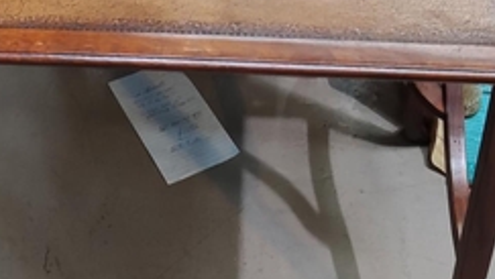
Prompt: What's the z-distance of the white paper tag at (x=174, y=123) from the camera?
[1] 233 centimetres
[2] 23 centimetres
[3] 49 centimetres
[4] 107 centimetres
Response: [1] 233 centimetres

